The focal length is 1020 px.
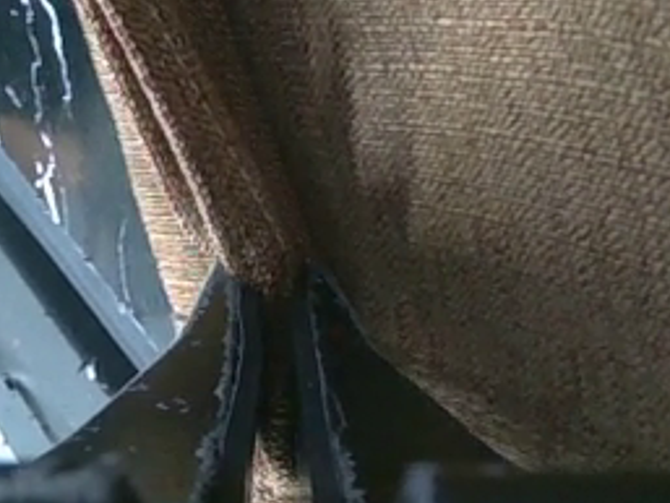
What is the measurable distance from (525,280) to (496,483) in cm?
8.6

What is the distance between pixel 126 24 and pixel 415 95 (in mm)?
38

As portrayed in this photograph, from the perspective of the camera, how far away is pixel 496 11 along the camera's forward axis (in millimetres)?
105

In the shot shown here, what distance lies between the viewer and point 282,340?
134 mm

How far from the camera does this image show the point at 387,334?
14.5cm

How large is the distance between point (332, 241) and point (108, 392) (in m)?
0.148

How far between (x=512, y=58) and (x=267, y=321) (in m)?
0.045

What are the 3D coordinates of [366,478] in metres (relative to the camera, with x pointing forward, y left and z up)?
(0.074, -0.002, -0.016)

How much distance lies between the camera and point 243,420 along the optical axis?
3.48 inches

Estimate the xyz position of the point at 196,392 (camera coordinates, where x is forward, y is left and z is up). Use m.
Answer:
(0.095, 0.013, -0.013)

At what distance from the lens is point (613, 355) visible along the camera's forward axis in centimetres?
11.3

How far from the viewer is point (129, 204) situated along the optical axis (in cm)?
21.4

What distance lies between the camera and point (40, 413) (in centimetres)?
33.6

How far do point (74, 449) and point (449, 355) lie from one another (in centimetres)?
6.4

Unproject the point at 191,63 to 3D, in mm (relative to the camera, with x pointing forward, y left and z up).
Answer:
(131, 19, 25)

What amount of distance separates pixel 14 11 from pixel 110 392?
0.345 ft

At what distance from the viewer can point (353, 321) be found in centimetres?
11.7

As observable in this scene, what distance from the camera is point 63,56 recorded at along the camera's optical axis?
210mm
